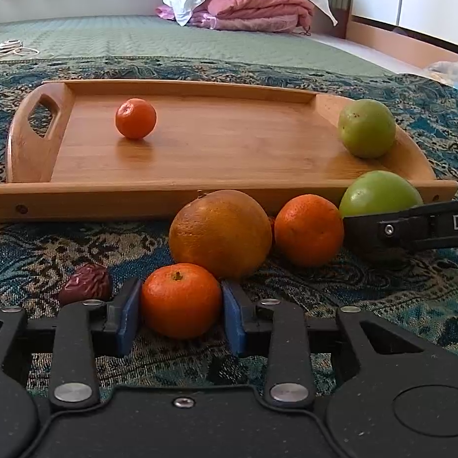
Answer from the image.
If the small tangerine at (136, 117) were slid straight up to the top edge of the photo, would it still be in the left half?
Yes
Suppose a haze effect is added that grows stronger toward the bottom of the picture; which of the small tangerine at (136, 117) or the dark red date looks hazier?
The dark red date
